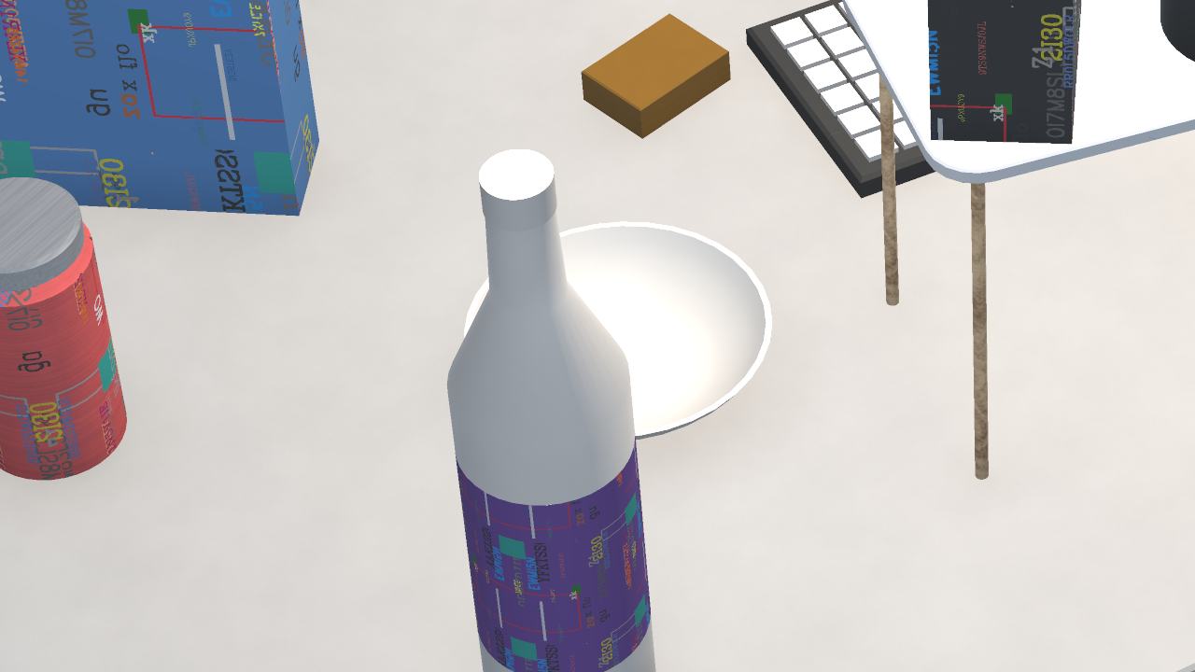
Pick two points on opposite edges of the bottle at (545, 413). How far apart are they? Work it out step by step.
Real span ≈ 7.5 cm
Edge pixels: (452, 422), (632, 406)
Span in the image = √((632 − 452)² + (422 − 406)²) = 181 px
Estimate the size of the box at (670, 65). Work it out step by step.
Real span ≈ 6.6 cm
Edge pixels: (602, 111), (710, 39)
Span in the image = √((710 − 602)² + (111 − 39)²) = 130 px
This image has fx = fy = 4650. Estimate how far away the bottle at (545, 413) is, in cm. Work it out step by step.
Distance from the camera = focal length × real span / span in the image = 4650 × 7.5 / 181 = 192.7 cm
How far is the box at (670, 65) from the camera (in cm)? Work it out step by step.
Distance from the camera = focal length × real span / span in the image = 4650 × 6.6 / 130 = 236.1 cm
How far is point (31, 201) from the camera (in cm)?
210.0
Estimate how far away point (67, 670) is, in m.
2.08
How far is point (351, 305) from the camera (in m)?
2.24
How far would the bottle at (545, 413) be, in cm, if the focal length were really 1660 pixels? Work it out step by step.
Distance from the camera = focal length × real span / span in the image = 1660 × 7.5 / 181 = 68.8 cm
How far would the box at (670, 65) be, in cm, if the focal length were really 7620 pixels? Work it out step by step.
Distance from the camera = focal length × real span / span in the image = 7620 × 6.6 / 130 = 386.9 cm
